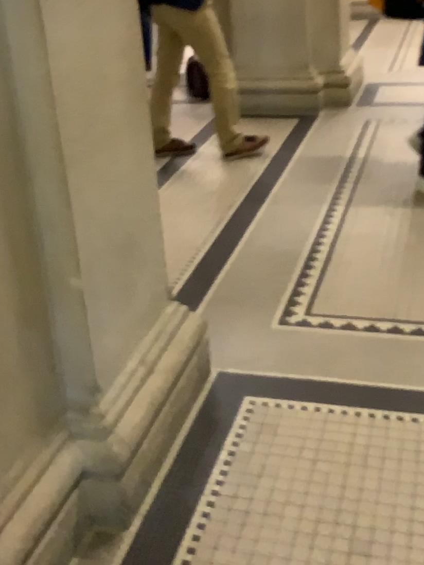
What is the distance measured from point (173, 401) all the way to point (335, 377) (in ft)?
1.82

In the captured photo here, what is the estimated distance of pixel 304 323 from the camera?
9.72ft

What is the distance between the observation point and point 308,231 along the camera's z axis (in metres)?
3.70

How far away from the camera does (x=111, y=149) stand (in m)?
2.08

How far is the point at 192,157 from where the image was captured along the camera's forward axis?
15.6 ft

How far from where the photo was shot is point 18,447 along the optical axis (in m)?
1.92

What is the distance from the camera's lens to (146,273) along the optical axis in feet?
7.75

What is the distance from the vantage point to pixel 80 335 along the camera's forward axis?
2037 millimetres

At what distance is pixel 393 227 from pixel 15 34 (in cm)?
232

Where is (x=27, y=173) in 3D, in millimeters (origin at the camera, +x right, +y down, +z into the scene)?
(-411, -243, 1845)

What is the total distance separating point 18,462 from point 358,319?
56.5 inches

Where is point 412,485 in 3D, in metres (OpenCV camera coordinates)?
(0.51, 0.52, 2.17)

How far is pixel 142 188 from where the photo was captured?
7.51ft

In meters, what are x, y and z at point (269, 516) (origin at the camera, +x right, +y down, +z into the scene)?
(0.14, 0.58, 2.11)

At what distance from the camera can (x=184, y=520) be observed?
6.97 feet
